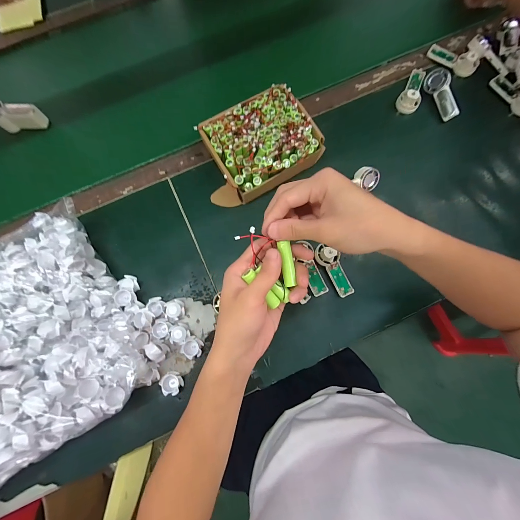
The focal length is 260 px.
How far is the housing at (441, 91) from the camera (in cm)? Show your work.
Endpoints: (430, 70), (457, 115)
Real size ≈ 9.8 cm
Size in pixels = √((457 - 430)² + (115 - 70)²) = 52 px
Depth = focal length × real size / size in pixels = 260 × 9.8 / 52 = 49.0 cm
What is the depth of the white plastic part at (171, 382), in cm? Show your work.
Endpoints: (158, 384), (184, 384)
Real size ≈ 3.9 cm
Size in pixels = 184 - 158 = 26 px
Depth = focal length × real size / size in pixels = 260 × 3.9 / 26 = 39.0 cm
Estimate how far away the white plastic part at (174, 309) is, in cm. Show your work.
Endpoints: (174, 299), (174, 321)
Real size ≈ 3.6 cm
Size in pixels = 321 - 299 = 22 px
Depth = focal length × real size / size in pixels = 260 × 3.6 / 22 = 42.5 cm
